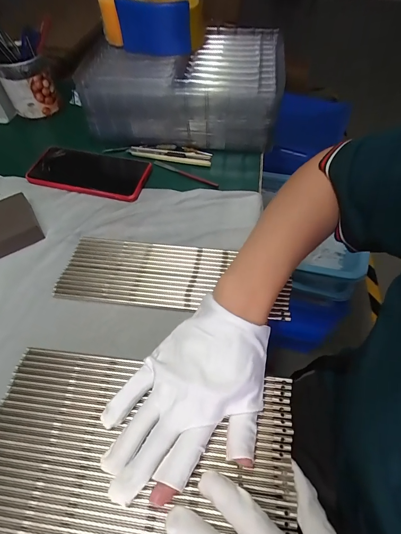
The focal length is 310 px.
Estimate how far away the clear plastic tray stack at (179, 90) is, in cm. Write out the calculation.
Opposite edges: (73, 79), (283, 91)
Real span ≈ 33.2 cm
Apparent span = √((283 − 73)² + (91 − 79)²) = 210 px
Distance = focal length × real span ÷ apparent span = 310 × 33.2 ÷ 210 = 49.0 cm
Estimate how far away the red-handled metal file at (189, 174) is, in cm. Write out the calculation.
Opposite edges: (153, 161), (218, 187)
Real span ≈ 10.2 cm
Apparent span = √((218 − 153)² + (187 − 161)²) = 70 px
Distance = focal length × real span ÷ apparent span = 310 × 10.2 ÷ 70 = 45.2 cm
